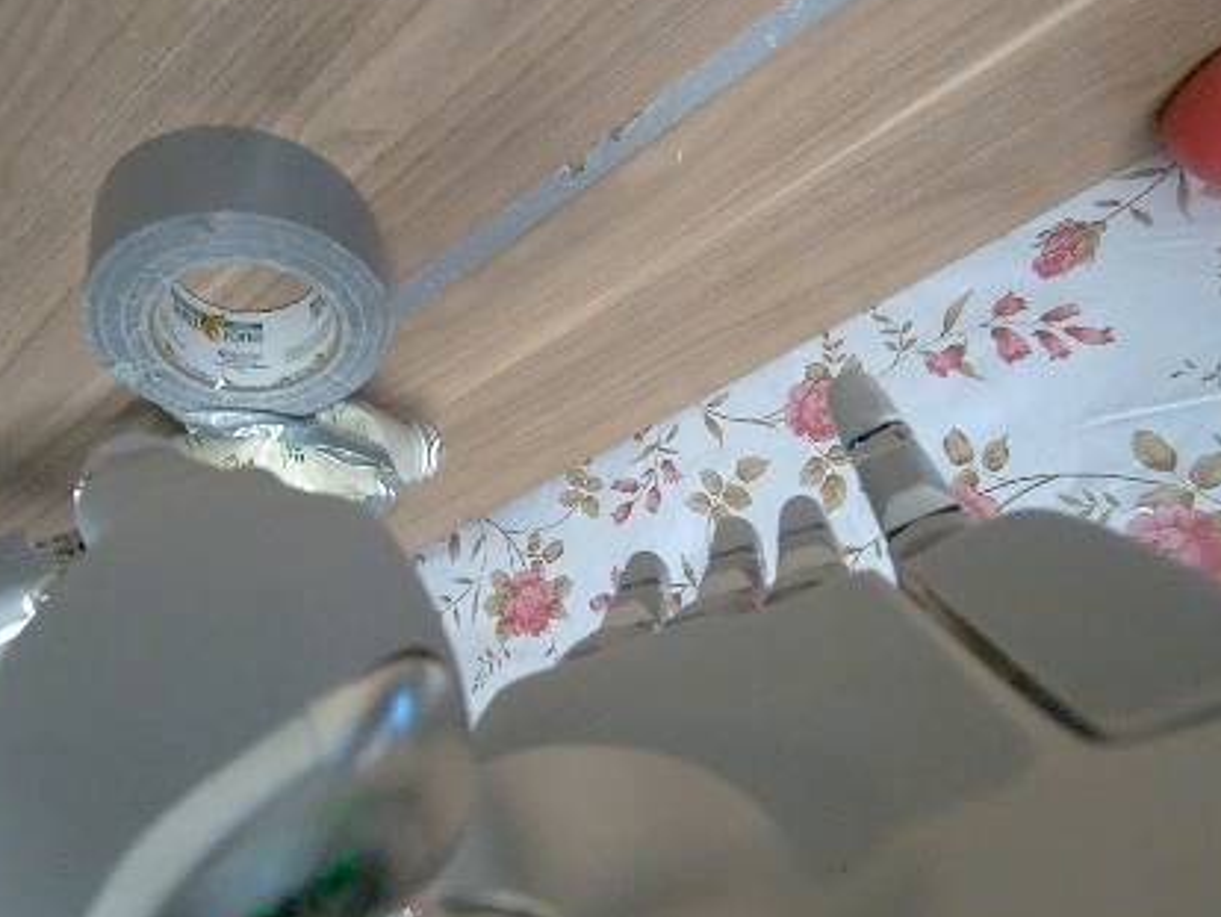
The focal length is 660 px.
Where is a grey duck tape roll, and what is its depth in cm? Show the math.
Pixel: (222, 199)
Edges: (232, 127), (239, 407)
Size in pixels = sqrt((239 - 232)**2 + (407 - 127)**2) = 280 px
Physical size ~ 12.4 cm
Distance = focal length * physical size / size in pixels = 660 * 12.4 / 280 = 29.2 cm
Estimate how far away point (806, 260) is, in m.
0.443
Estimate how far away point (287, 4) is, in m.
0.243
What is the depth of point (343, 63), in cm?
26.4
